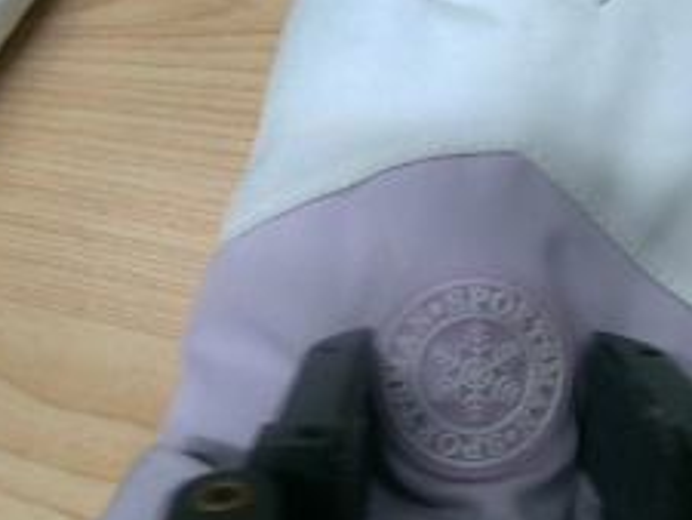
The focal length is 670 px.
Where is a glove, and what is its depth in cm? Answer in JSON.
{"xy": [558, 167], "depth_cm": 9.1}
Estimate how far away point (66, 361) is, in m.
0.144
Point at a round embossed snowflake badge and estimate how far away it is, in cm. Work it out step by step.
Location: (475, 367)
Edge pixels: (432, 290), (516, 458)
Size in the image = sqrt((516 - 432)^2 + (458 - 290)^2) = 188 px
Physical size ≈ 2.4 cm
Depth = focal length * physical size / size in the image = 670 * 2.4 / 188 = 8.6 cm
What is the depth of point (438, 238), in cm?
9.0
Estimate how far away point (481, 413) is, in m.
0.087
